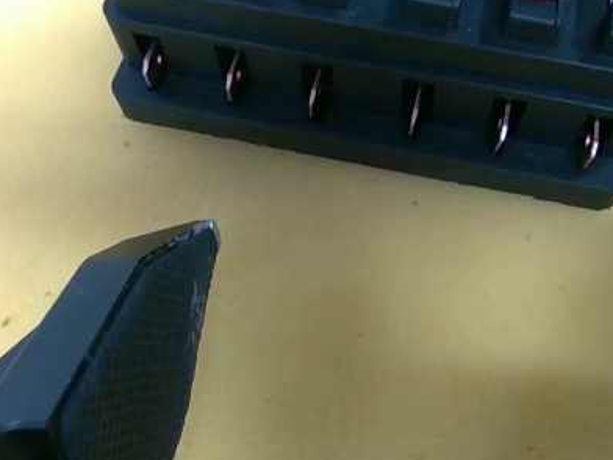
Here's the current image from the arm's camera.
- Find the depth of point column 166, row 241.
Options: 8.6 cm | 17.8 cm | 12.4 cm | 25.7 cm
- 8.6 cm
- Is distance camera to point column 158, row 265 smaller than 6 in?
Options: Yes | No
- Yes
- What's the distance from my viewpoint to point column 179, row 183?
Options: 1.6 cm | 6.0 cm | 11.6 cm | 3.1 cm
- 11.6 cm
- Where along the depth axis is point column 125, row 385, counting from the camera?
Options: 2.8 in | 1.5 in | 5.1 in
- 2.8 in
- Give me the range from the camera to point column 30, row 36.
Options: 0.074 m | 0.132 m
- 0.132 m
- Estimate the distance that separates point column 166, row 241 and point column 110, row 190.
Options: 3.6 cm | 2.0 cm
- 3.6 cm
